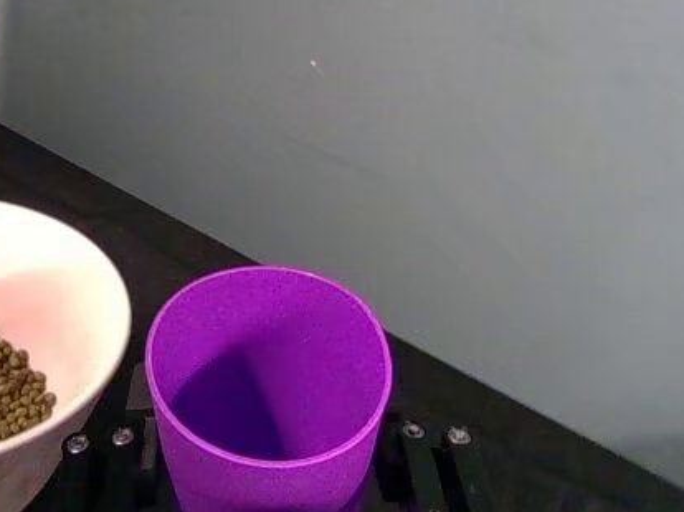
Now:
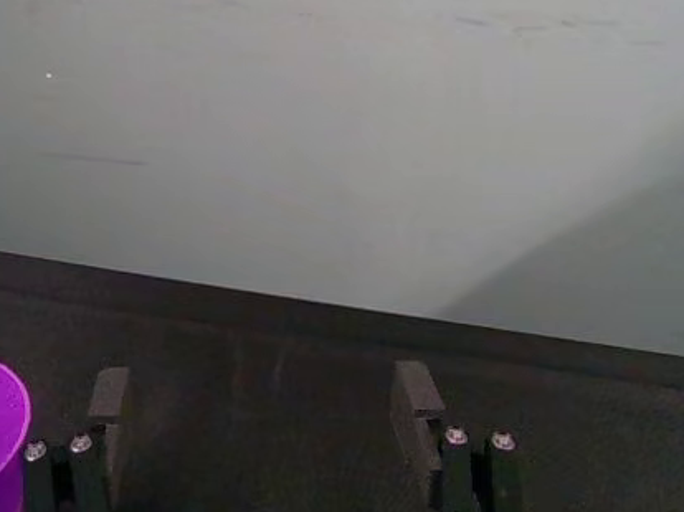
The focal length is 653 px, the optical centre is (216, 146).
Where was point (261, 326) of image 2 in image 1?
[539, 455]
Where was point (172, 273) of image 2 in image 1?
[374, 291]
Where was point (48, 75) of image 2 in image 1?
[314, 62]
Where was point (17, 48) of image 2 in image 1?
[290, 28]
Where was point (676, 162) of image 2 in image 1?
out of view
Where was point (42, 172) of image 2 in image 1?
[275, 153]
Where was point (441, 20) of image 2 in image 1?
out of view
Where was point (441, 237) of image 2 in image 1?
out of view
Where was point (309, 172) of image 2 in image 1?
[565, 244]
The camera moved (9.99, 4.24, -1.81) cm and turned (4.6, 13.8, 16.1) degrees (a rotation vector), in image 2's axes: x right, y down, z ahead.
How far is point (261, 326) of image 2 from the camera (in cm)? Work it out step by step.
In image 1: (539, 455)
Lens distortion: small
Corrected for the turn = (539, 455) rotated by (-4.6, -13.8, -16.1) degrees = (443, 411)
Parallax in x = 443 - 261 = 182 px
Pixels from centre = 443 - 216 = 227 px
Depth = (focal length × move right - pixels from centre × move ahead) / parallax = (653 × 9.99 - 227 × (-1.81)) / 182 = (6523.47 - (-410.87)) / 182 = 6934.34 / 182 = 38.1 cm
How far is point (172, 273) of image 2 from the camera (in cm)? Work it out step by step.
In image 1: (374, 291)
Lens distortion: small
Corrected for the turn = (374, 291) rotated by (-4.6, -13.8, -16.1) degrees = (257, 313)
Parallax in x = 257 - 172 = 85 px
Pixels from centre = 257 - 216 = 41 px
Depth = (focal length × move right - pixels from centre × move ahead) / parallax = (653 × 9.99 - 41 × (-1.81)) / 85 = (6523.47 - (-74.21)) / 85 = 6597.68 / 85 = 77.6 cm
